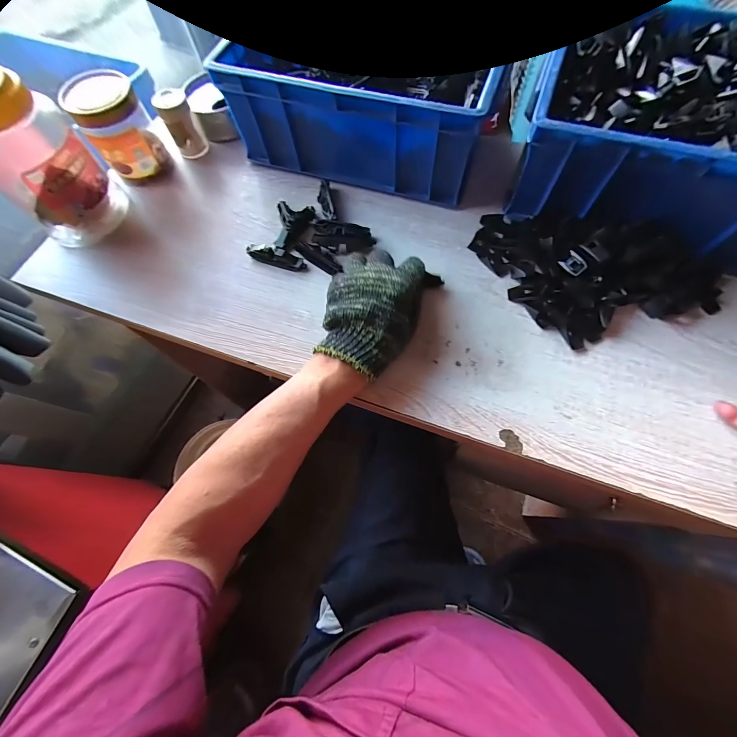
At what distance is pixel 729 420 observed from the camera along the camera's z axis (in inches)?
13.22

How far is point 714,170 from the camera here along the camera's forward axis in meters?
0.323

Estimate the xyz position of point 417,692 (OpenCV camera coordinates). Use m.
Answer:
(0.035, 0.233, 0.243)

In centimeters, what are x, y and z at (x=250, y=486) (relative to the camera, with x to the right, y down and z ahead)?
(-10.1, 10.1, 28.9)

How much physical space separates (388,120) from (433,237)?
0.140 m

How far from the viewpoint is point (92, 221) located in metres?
0.458

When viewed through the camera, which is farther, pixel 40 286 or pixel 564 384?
pixel 40 286

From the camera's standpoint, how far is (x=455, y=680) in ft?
0.831

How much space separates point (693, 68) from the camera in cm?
37.2

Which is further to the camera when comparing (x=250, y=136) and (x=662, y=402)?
(x=250, y=136)

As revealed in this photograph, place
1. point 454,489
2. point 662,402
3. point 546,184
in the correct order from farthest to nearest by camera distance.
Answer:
1. point 454,489
2. point 546,184
3. point 662,402

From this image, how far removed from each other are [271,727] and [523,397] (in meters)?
0.339

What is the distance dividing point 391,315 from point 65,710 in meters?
0.335

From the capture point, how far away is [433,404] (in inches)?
14.50

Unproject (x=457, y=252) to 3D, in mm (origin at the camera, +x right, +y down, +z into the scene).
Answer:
(115, -151, 438)

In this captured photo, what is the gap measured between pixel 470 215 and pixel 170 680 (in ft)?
1.744

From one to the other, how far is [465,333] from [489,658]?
301 millimetres

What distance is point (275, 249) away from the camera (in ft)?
1.437

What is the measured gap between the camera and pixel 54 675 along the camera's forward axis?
18.8 cm

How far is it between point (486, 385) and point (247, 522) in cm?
27.3

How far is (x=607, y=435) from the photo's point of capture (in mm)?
347

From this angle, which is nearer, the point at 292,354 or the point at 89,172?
the point at 292,354

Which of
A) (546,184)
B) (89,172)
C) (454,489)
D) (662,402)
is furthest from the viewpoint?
(454,489)
